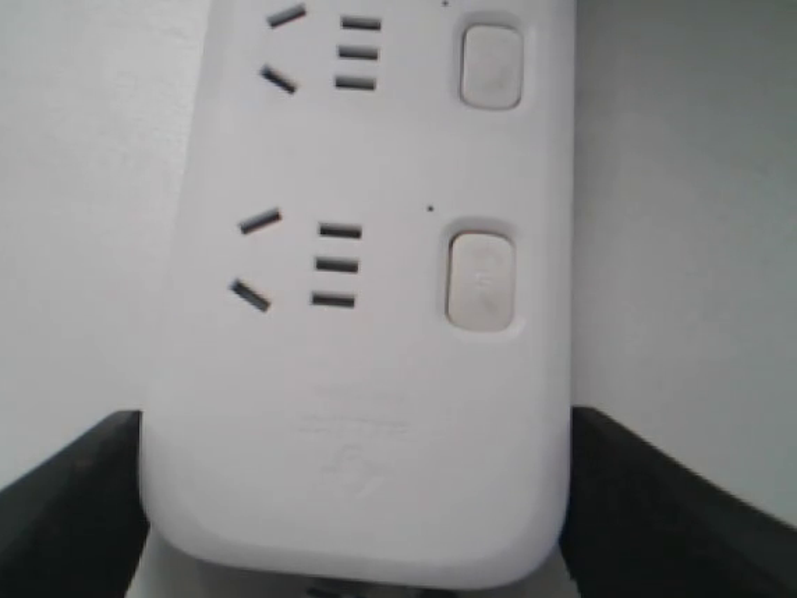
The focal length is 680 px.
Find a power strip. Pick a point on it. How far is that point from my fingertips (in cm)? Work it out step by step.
Where the fingertips would meet: pixel (358, 486), depth ≈ 12.0 cm
Power strip: pixel (358, 407), depth ≈ 10.9 cm
Ahead = object depth - fingertip depth = 10.9 - 12.0 = -1.1 cm
Right of the fingertips ≈ 0.0 cm
Down from the fingertips ≈ -1.5 cm
Straight-line distance = sqrt(ahead^2 + right^2 + down^2) = sqrt((-1.1)^2 + 0.0^2 + (-1.5)^2) = 1.9 cm
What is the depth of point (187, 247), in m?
0.120
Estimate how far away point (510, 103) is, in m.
0.127
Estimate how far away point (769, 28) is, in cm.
16.4
